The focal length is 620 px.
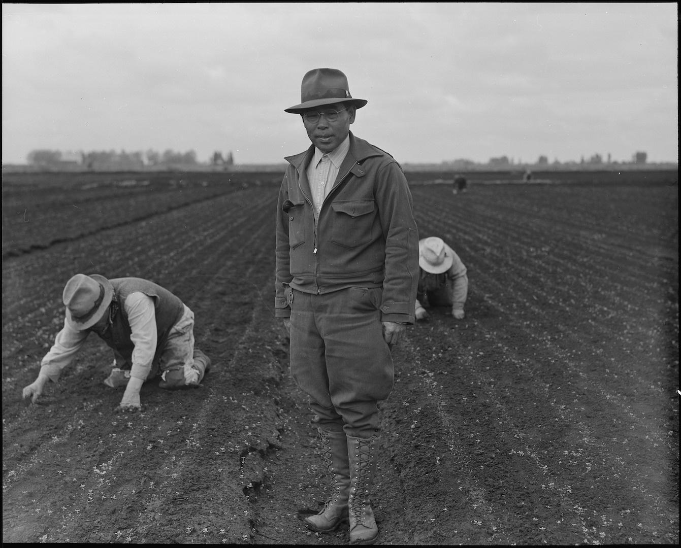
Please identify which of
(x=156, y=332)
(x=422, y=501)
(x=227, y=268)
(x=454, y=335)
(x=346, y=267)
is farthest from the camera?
(x=227, y=268)

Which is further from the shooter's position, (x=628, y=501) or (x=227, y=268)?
(x=227, y=268)

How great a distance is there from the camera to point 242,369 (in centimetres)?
537

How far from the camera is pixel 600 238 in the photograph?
522 inches

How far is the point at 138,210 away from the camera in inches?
833

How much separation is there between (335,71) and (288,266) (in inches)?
37.4

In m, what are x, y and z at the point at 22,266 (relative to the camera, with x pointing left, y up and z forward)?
(5.55, 0.13, 10.83)

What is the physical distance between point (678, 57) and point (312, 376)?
2230 millimetres

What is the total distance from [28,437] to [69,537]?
1.46 meters

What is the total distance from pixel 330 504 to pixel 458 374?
2341 millimetres

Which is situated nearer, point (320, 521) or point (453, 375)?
point (320, 521)

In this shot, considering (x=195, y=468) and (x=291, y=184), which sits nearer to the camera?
(x=291, y=184)

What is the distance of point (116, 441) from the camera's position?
401 centimetres

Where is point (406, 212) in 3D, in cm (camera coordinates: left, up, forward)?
(-28, 26, 263)

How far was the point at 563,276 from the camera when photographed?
352 inches

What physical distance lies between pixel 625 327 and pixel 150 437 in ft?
15.3

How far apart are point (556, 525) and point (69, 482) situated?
8.72 ft

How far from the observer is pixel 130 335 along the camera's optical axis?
4.39 m

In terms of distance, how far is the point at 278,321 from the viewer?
7.00m

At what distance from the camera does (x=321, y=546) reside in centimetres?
288

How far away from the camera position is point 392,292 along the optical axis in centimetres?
262

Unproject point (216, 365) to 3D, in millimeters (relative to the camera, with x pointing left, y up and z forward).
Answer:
(1086, -804, 5441)

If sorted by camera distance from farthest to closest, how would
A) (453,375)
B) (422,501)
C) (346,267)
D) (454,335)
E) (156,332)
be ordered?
(454,335) > (453,375) > (156,332) > (422,501) > (346,267)
